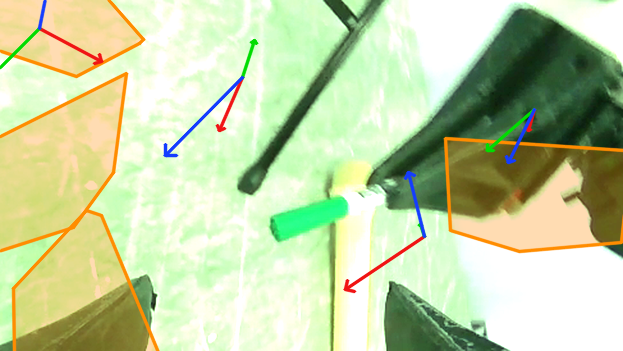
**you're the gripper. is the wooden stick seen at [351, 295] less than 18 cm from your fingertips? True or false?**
false

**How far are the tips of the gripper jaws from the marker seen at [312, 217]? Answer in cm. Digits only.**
7.9

